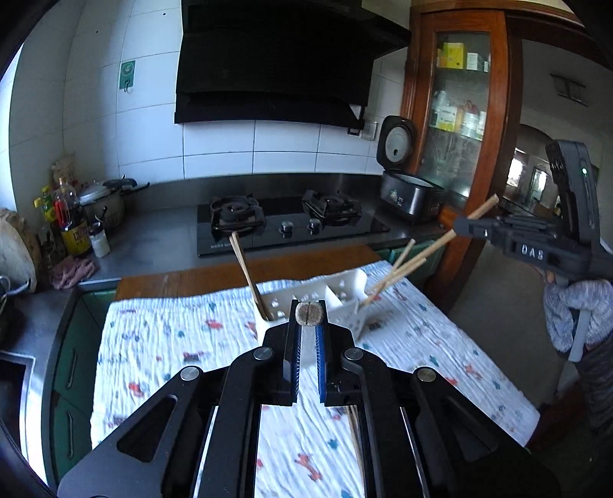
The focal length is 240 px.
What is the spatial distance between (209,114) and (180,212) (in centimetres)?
43.7

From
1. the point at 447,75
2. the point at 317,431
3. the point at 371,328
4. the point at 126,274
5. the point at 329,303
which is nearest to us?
the point at 317,431

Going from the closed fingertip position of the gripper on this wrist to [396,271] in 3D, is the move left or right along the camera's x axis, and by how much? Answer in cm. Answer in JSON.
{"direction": "right", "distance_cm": 14.0}

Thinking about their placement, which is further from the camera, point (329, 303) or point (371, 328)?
point (371, 328)

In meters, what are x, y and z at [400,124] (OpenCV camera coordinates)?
(0.472, -0.642, 1.045)

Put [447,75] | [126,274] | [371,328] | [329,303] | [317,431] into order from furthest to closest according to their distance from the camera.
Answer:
[447,75] → [126,274] → [371,328] → [329,303] → [317,431]

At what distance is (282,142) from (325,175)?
0.964 ft

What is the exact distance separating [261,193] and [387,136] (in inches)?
27.40

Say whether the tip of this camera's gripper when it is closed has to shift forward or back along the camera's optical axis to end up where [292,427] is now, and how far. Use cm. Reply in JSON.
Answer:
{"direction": "forward", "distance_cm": 14.9}

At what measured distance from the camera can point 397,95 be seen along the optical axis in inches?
44.50

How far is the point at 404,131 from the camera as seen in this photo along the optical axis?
1.09 meters

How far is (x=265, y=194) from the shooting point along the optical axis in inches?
44.59

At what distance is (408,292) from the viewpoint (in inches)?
23.36

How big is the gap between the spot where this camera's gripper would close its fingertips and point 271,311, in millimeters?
242

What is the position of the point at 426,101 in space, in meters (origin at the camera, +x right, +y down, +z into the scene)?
(0.665, -0.834, 1.036)

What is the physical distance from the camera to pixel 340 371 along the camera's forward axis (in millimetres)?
69

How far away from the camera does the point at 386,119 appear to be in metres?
1.01

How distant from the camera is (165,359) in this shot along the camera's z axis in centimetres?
34.5

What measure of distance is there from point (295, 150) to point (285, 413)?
109.2 cm

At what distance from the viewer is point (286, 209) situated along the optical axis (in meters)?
1.03

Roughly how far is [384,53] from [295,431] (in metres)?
1.35

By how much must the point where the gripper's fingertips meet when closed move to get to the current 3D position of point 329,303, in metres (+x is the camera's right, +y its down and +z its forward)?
(0.034, 0.059, 0.263)

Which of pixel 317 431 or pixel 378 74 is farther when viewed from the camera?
pixel 378 74

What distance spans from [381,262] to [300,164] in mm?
705

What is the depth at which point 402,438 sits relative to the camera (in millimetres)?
38

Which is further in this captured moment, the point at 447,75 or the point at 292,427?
the point at 447,75

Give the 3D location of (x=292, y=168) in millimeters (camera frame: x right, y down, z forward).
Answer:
(-87, -401, 1147)
